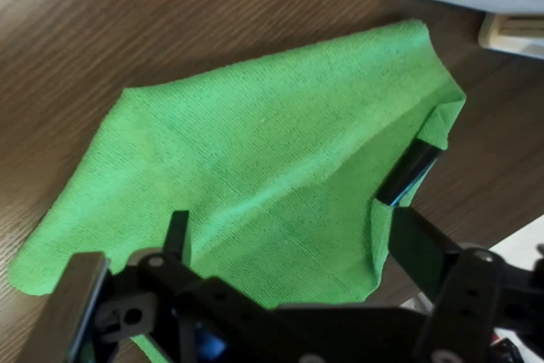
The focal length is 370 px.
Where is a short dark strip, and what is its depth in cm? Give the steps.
Pixel: (408, 173)
Opposite edges: (383, 204), (429, 144)
Span in the image = sqrt((429 - 383)^2 + (204 - 144)^2) = 76 px
True span: about 5.2 cm
Distance = focal length * true span / span in the image = 370 * 5.2 / 76 = 25.3 cm
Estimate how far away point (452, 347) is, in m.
0.071
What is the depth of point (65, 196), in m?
0.237
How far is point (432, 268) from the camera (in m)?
0.130
